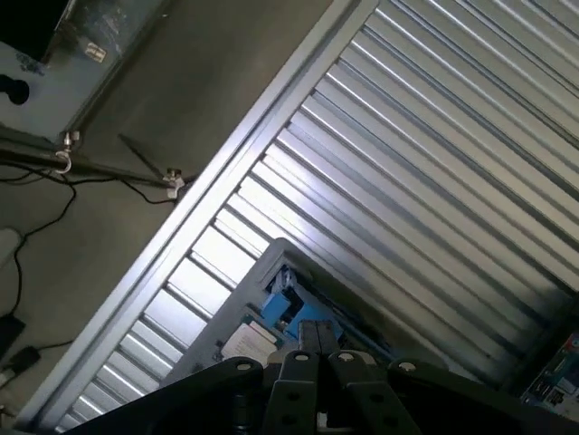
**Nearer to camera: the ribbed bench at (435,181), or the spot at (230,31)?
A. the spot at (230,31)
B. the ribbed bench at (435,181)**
B

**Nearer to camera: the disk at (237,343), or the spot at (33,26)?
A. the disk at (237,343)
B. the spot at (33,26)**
A

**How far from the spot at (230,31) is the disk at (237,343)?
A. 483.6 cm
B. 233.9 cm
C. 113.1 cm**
C

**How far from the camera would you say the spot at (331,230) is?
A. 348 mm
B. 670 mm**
A

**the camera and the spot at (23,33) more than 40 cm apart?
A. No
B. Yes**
B

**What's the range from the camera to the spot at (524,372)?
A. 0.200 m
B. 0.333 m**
B

